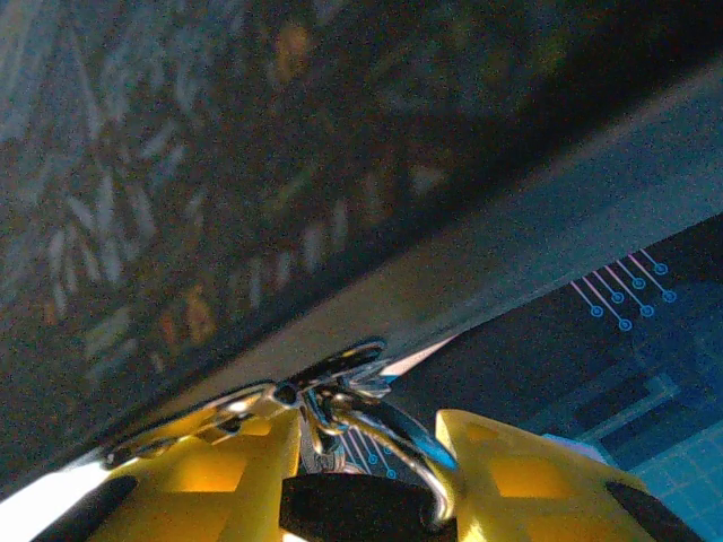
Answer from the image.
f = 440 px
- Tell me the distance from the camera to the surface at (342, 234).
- ~5.3 centimeters
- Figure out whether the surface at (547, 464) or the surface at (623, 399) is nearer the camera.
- the surface at (547, 464)
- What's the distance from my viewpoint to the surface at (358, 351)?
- ~8.0 centimeters
